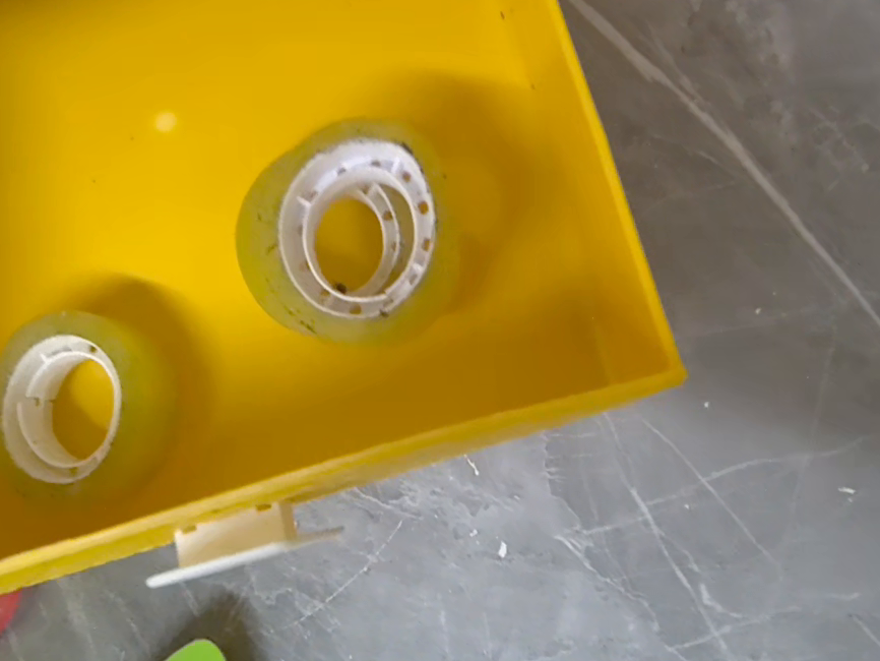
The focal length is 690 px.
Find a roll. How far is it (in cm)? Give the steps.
Location: (372, 165)
Opposite edges: (330, 126), (362, 343)
Apparent size = √((362 - 330)² + (343 - 126)²) = 219 px
Physical size ≈ 4.8 cm
Distance = focal length · physical size / apparent size = 690 · 4.8 / 219 = 15.1 cm
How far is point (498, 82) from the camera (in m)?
0.181
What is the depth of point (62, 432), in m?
0.188
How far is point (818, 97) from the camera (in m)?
0.241
